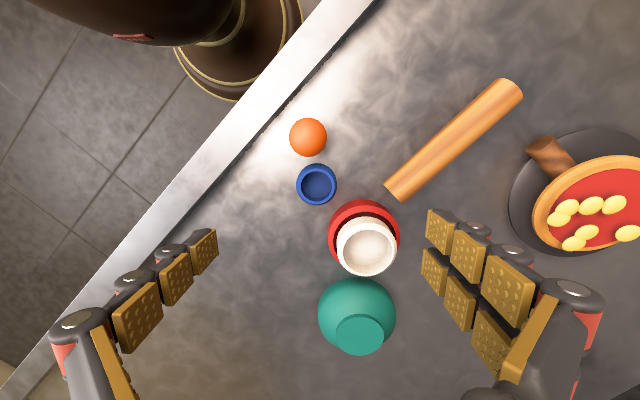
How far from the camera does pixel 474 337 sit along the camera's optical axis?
0.368ft

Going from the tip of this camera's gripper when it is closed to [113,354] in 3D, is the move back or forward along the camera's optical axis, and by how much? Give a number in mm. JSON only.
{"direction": "back", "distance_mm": 92}

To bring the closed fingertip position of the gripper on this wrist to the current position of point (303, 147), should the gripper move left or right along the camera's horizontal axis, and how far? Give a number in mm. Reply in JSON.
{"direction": "left", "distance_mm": 28}

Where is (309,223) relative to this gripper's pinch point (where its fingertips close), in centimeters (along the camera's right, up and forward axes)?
(-2.3, -2.4, 38.7)

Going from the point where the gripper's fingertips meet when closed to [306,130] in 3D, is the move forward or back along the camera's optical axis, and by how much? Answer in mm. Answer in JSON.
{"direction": "forward", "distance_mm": 268}

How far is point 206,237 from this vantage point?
0.153 meters

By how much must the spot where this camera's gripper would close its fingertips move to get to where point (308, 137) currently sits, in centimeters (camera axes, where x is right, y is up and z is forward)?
(-1.9, 13.2, 26.8)

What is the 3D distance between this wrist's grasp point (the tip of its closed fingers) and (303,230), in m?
0.396

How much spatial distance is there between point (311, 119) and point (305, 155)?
0.062 metres

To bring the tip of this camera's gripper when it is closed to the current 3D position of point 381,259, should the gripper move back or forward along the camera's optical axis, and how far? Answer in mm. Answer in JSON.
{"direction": "forward", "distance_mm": 339}

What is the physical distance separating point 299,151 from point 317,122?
59 millimetres

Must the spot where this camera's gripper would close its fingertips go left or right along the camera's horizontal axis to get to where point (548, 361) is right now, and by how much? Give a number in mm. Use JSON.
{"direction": "right", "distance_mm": 51}

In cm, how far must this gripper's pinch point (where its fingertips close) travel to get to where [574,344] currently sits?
12.0

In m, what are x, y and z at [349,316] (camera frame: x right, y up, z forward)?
(0.061, -0.240, 0.534)

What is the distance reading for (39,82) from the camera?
121.8 centimetres

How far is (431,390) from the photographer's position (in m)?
0.683

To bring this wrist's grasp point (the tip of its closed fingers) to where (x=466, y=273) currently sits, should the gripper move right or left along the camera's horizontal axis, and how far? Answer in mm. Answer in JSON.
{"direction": "right", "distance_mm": 66}

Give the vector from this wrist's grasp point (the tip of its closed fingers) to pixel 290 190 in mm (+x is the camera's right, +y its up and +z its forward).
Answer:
(-61, 46, 367)

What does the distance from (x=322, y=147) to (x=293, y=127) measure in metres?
0.061

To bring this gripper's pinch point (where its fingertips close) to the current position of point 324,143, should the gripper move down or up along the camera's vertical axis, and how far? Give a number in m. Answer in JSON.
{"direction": "up", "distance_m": 0.126}
